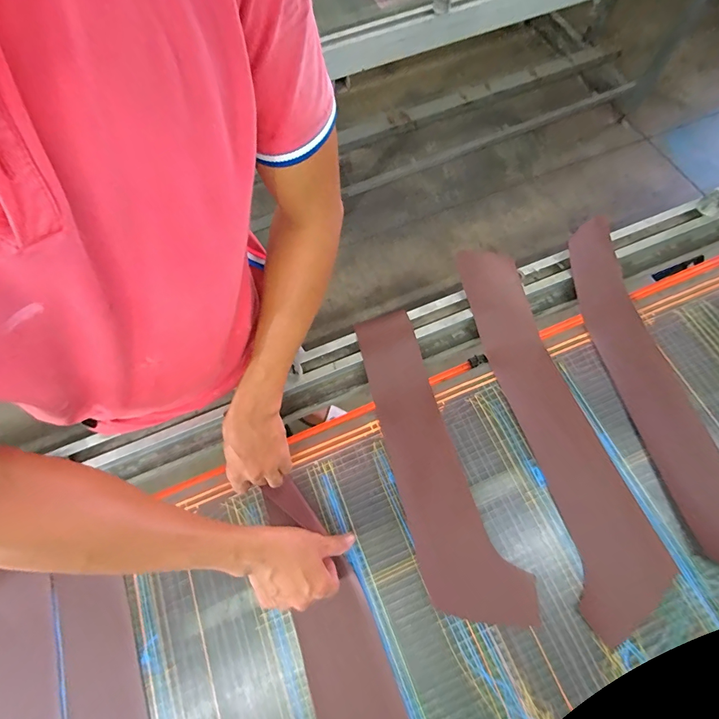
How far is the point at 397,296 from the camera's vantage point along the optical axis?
1.531 metres

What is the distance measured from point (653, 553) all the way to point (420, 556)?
11.56 inches

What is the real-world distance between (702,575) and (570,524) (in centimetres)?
16.2

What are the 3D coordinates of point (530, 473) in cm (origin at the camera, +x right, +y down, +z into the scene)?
(24.7, 16.5, 54.7)

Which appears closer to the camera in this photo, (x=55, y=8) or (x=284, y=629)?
(x=55, y=8)

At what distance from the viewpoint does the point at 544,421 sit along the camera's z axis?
0.577 meters

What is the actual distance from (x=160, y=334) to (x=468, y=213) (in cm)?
157.9

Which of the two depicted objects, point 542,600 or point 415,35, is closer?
point 542,600

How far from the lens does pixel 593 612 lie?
47.9 cm

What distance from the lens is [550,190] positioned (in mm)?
1658

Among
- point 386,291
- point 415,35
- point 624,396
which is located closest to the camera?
point 624,396

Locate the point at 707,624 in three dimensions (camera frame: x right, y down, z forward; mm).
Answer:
(429, 327, 468)

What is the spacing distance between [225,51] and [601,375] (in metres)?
0.628

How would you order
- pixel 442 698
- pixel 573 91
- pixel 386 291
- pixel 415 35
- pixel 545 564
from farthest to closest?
1. pixel 573 91
2. pixel 386 291
3. pixel 415 35
4. pixel 545 564
5. pixel 442 698

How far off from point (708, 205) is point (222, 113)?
2.666 ft

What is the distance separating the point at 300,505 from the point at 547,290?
0.538 metres

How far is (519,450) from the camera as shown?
0.560 metres

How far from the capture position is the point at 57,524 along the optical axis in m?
0.291

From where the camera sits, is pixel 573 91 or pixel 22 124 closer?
pixel 22 124

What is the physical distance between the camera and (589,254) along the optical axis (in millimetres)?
623

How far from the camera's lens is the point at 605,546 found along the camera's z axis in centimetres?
50.5

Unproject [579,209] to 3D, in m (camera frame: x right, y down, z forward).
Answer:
(0.950, -0.650, 1.641)

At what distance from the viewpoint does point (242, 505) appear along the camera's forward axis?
1.797ft
